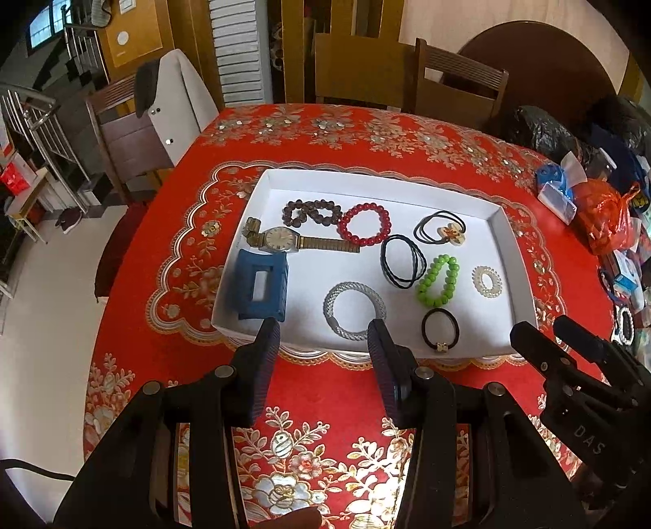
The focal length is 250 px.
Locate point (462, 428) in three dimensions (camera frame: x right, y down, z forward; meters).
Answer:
(0.137, 0.158, 0.178)

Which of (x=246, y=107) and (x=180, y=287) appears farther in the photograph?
(x=246, y=107)

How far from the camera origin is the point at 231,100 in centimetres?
85.7

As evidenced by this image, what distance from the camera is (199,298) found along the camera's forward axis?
0.801ft

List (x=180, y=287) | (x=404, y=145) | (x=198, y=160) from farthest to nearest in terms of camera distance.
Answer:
(x=404, y=145)
(x=198, y=160)
(x=180, y=287)

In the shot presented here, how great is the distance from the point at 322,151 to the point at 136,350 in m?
0.384

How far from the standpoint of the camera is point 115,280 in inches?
9.78

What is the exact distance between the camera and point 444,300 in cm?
24.1

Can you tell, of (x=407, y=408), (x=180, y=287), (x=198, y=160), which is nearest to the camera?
(x=407, y=408)

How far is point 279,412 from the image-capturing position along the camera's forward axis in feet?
0.630

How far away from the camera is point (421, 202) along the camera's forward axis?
312mm

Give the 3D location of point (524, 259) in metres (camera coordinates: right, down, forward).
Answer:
(0.300, -0.010, 0.285)

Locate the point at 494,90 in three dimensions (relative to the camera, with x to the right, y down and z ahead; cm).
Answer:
(66.2, -67.8, 61.2)

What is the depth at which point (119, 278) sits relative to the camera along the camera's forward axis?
0.251 m

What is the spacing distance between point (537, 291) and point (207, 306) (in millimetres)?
427

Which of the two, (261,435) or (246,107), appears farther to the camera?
(246,107)

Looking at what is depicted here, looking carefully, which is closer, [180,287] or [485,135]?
[180,287]

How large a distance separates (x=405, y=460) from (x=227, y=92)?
1.222 meters

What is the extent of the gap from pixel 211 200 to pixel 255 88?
2.716 ft

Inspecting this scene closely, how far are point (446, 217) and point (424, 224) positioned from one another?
0.044 m

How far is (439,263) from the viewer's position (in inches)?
10.32

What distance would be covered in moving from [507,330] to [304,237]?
266 millimetres

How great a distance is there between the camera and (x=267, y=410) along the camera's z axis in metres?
0.192
